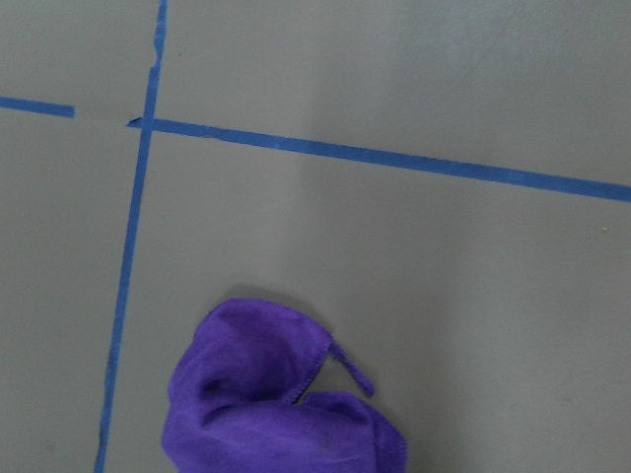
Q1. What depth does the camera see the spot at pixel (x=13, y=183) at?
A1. 0.405 metres

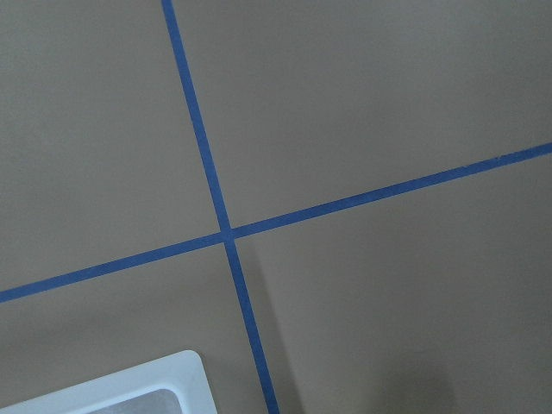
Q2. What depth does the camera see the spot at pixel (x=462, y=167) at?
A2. 0.369 metres

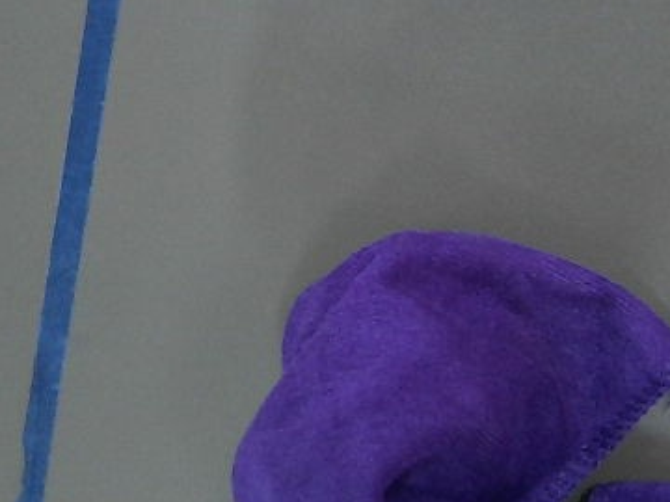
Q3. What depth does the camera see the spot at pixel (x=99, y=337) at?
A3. 0.275 metres

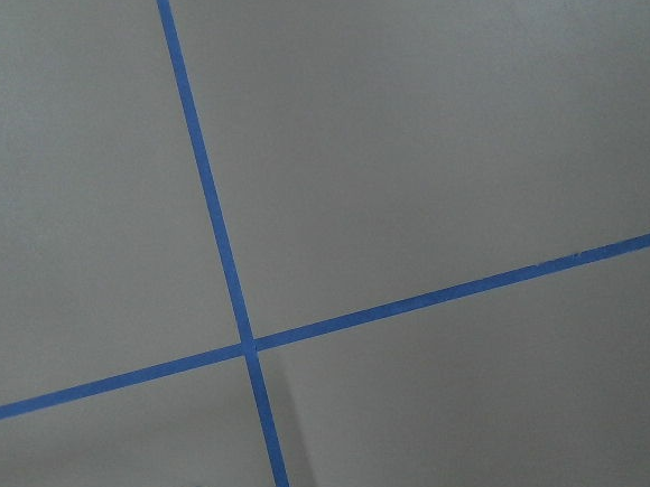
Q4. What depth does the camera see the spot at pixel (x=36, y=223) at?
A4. 0.415 metres

